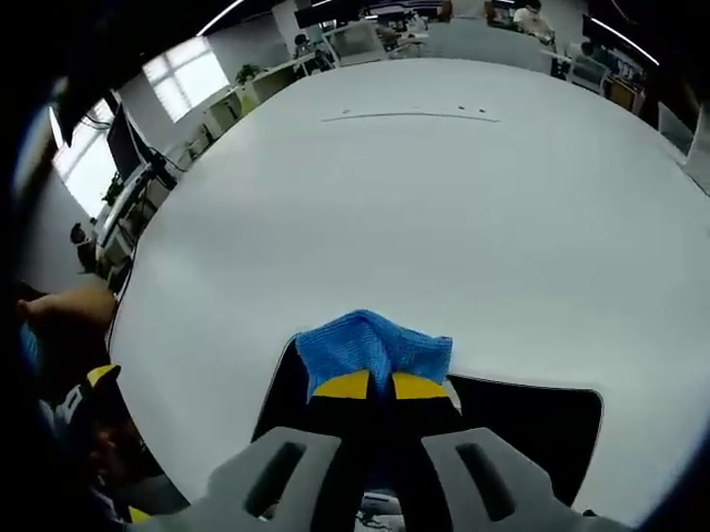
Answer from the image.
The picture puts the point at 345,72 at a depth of 609 millimetres.
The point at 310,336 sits 122 millimetres from the camera.
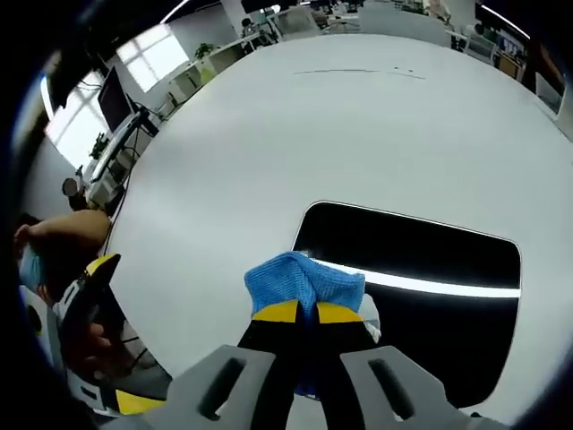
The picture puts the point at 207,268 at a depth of 171 millimetres.
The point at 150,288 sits 181 millimetres from the camera.
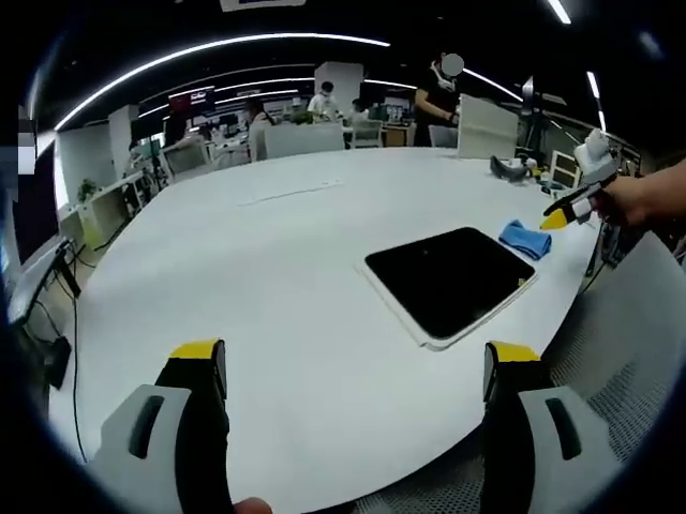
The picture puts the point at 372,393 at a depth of 170 millimetres.
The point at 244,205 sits 551 millimetres from the camera.
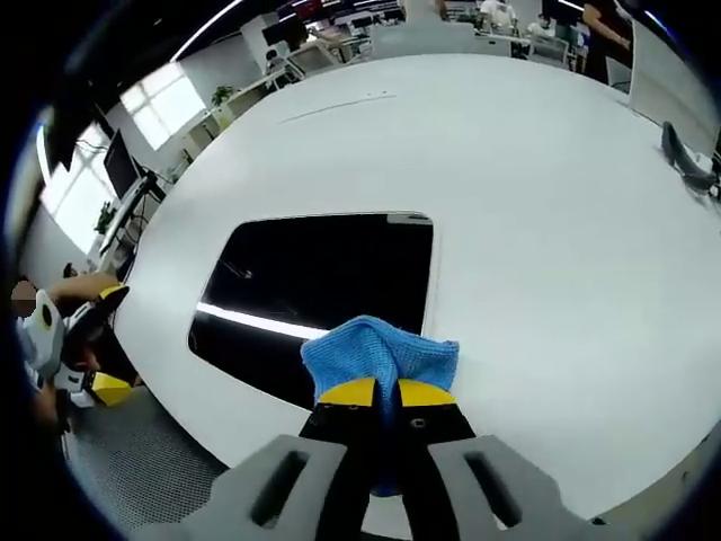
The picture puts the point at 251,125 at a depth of 538 millimetres.
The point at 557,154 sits 196 millimetres from the camera.
